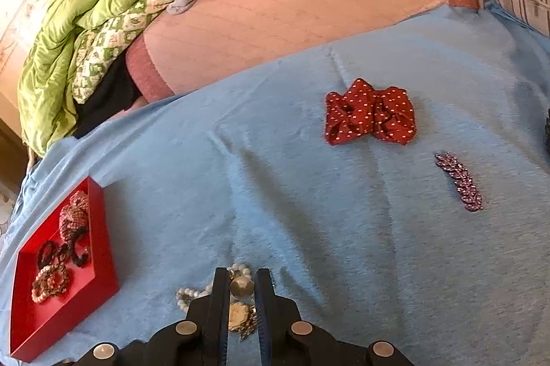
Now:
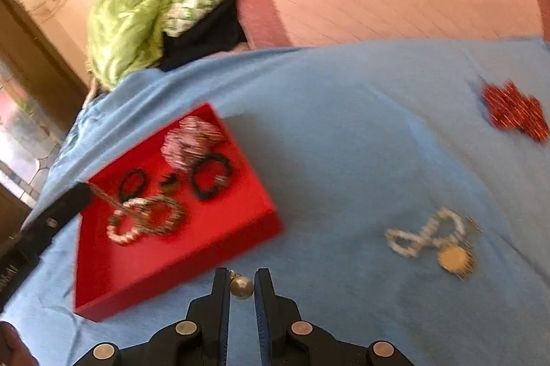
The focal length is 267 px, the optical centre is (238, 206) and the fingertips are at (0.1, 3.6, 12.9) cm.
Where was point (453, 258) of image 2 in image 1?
[235, 314]
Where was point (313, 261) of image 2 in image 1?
[131, 317]
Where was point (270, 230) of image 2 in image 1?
[110, 291]
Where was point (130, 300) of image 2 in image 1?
[43, 345]
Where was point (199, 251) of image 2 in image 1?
[72, 309]
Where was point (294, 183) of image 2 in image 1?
[133, 245]
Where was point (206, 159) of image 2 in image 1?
[80, 232]
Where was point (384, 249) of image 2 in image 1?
[175, 306]
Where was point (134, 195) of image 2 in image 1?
[47, 262]
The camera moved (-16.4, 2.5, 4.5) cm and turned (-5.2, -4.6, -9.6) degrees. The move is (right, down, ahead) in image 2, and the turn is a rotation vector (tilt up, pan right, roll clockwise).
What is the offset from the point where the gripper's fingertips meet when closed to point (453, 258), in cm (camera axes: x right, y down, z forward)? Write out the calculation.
In image 1: (235, 314)
Lens distortion: too large to triangulate
Estimated depth ≈ 15.0 cm
Right of the camera ≈ 16.2 cm
Down from the camera ≈ 3.9 cm
From the fingertips = (right, down, depth) − fingertips = (16.2, 3.9, 15.0) − (0.1, 3.6, 12.9) = (16.1, 0.3, 2.1) cm
Is that point where the fingertips would close? no
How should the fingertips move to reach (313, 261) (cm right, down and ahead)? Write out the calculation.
In image 1: (131, 317)
Lens distortion: too large to triangulate
Estimated depth ≈ 20.7 cm
Right of the camera ≈ 6.0 cm
Down from the camera ≈ 4.4 cm
From the fingertips = (right, down, depth) − fingertips = (6.0, 4.4, 20.7) − (0.1, 3.6, 12.9) = (5.9, 0.8, 7.8) cm
Is that point where the fingertips would close? no
